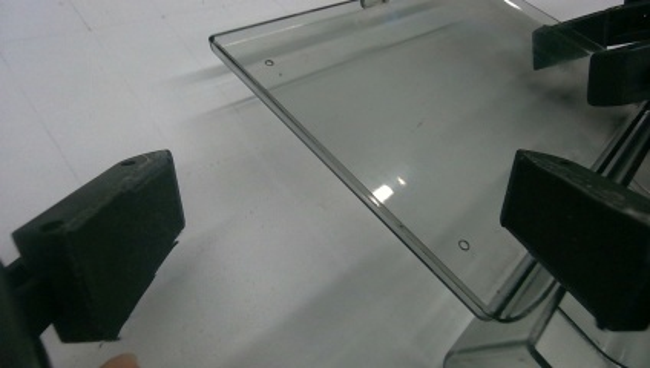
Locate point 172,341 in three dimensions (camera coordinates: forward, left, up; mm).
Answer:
(91, 42, -43)

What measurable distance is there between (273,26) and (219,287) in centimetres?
13.7

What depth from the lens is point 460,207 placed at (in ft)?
0.459

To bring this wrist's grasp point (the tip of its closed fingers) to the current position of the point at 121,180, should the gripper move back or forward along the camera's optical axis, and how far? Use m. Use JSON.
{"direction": "back", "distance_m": 0.051}

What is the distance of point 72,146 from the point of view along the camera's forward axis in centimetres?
11.0

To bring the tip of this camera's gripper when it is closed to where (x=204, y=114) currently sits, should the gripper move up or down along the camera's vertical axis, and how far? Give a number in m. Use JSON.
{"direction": "up", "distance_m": 0.023}

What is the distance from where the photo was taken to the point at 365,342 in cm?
10.7

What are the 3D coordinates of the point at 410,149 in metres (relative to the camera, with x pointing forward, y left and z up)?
(0.150, -0.038, 0.016)

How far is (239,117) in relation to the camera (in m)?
0.138

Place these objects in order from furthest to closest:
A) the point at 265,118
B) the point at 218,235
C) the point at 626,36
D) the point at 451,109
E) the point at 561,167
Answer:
the point at 626,36 → the point at 451,109 → the point at 265,118 → the point at 218,235 → the point at 561,167

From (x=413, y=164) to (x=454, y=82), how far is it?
0.259ft

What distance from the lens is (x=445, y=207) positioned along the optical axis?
14.1 centimetres

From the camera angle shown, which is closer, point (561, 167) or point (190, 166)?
point (561, 167)

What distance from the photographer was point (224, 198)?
117 mm

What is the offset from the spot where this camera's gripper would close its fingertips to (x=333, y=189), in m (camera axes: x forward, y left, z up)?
(0.026, 0.001, -0.007)

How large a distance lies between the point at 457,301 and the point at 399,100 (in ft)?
0.327

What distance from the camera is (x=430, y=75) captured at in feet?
0.618

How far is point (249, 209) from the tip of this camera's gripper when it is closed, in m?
0.036

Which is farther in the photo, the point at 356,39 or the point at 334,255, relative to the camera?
the point at 356,39

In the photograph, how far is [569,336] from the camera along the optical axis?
132 mm

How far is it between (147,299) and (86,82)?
0.284 feet

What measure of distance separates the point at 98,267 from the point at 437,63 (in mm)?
197

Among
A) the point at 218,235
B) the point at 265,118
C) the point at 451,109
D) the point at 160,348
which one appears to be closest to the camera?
the point at 160,348

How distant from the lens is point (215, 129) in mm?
131

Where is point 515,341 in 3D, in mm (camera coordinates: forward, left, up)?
(76, -44, -36)

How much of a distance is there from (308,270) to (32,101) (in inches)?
4.38

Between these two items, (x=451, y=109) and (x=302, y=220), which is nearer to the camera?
(x=302, y=220)
